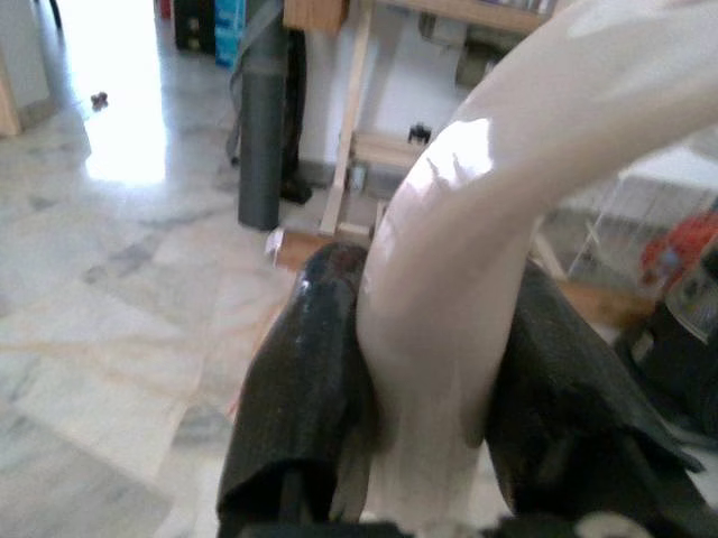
Along the camera's viewing axis, pixel (140,352) is 0.945 metres out.
From the lens, pixel (576,139) is about 0.069 metres away.
Comparing pixel (108,426) and pixel (414,473), the more distant object is pixel (108,426).
Pixel (155,351) appears at a camera distance of 0.953 metres.
